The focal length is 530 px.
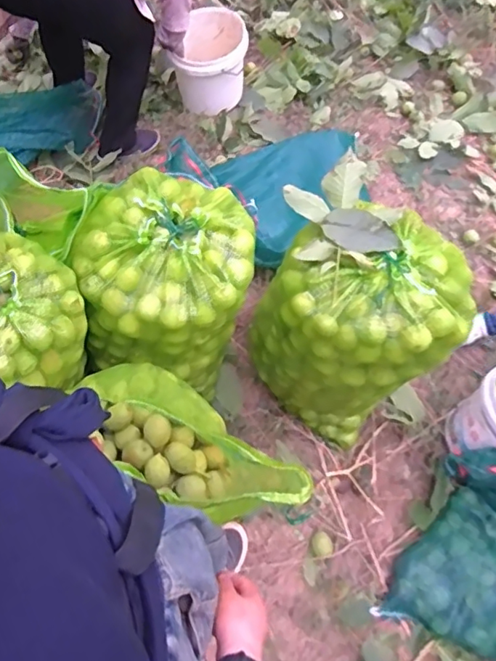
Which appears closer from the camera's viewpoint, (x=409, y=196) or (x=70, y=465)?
(x=70, y=465)

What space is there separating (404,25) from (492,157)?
27.22 inches

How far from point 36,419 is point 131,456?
0.46 m

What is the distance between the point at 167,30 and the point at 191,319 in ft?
3.51

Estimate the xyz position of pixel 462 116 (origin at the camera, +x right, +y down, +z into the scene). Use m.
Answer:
(0.757, -0.807, 2.092)

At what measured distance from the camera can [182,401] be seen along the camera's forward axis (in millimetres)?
916

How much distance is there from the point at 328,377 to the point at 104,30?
1117 mm

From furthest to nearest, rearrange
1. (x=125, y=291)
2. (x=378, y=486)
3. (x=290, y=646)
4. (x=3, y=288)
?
(x=378, y=486) → (x=290, y=646) → (x=125, y=291) → (x=3, y=288)

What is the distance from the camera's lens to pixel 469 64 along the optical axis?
2199 mm

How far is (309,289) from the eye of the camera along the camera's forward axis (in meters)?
1.03

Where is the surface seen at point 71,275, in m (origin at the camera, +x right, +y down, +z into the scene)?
(-0.330, -0.105, 0.938)

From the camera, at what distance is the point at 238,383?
1505 mm

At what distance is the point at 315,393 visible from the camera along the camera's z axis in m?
1.32

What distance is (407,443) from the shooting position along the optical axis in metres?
1.53

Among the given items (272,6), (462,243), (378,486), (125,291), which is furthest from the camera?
(272,6)

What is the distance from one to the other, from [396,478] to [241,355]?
47.8 cm

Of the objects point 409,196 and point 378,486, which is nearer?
point 378,486

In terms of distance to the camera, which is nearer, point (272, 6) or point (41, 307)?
point (41, 307)

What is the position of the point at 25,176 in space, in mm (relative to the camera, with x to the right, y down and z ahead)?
(-445, -309, 968)

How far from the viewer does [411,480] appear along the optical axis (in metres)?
1.51

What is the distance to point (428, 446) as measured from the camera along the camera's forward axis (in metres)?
1.55

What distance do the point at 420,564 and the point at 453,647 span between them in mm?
172

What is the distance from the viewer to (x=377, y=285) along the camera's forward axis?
3.320 feet
